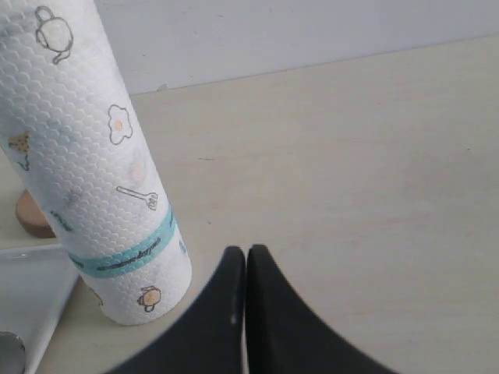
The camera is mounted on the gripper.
the tray at <31, 289> side relative to gripper (left/right): left
the tray at <31, 289> ahead of fingertips along the approach axis (meters): 0.202
Wrist-cam up/down from the gripper's centerline toward the tray at <31, 289>: down
